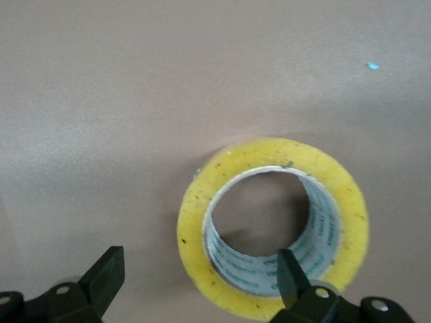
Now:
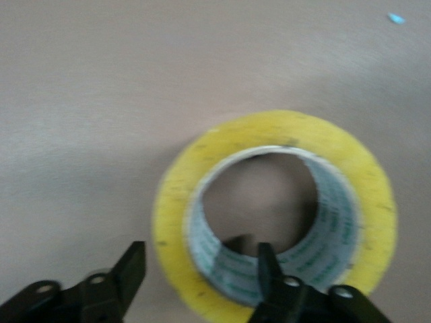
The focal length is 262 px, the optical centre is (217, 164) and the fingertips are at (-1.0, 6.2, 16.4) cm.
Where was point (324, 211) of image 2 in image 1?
[313, 219]
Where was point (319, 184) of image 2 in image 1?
[309, 195]
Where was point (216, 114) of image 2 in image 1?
[226, 136]
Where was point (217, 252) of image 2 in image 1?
[223, 249]
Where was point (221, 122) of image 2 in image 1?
[232, 145]
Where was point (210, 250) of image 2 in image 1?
[219, 248]
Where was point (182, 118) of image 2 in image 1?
[198, 138]
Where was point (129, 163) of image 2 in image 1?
[151, 174]
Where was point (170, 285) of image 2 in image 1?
[190, 275]
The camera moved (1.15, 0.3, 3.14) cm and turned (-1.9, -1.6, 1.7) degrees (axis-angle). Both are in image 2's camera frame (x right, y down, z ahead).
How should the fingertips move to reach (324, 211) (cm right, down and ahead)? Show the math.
Same point in image 1: (313, 219)
Lens distortion: small
Corrected for the turn = (313, 219) rotated by (1.9, 1.6, -1.7) degrees = (322, 208)
Disparity in y = 208 − 211 = -3 px, too small to triangulate
Depth by eye ≈ 15.4 cm
Right of the camera = (x − centre x) × depth ÷ focal length = (324 − 217) × 15.4 ÷ 262 = 6.3 cm
Down from the camera = (y − centre y) × depth ÷ focal length = (211 − 164) × 15.4 ÷ 262 = 2.8 cm
Offset = (right, down, depth) − fingertips = (6.3, 2.8, 15.4) − (-1.0, 6.2, 16.4) = (7.3, -3.4, -1.0) cm
Is that point where the fingertips would close? no
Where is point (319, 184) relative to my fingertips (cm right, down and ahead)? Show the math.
Same point in image 1: (309, 195)
Lens distortion: small
Corrected for the turn = (309, 195) rotated by (1.9, 1.6, -1.7) degrees = (318, 184)
Disparity in x = 318 − 319 = -1 px, too small to triangulate
Depth by eye ≈ 15.5 cm
Right of the camera = (x − centre x) × depth ÷ focal length = (319 − 217) × 15.5 ÷ 262 = 6.0 cm
Down from the camera = (y − centre y) × depth ÷ focal length = (184 − 164) × 15.5 ÷ 262 = 1.2 cm
Offset = (right, down, depth) − fingertips = (6.0, 1.2, 15.5) − (-1.0, 6.2, 16.4) = (7.0, -5.0, -0.9) cm
Is that point where the fingertips would close? no
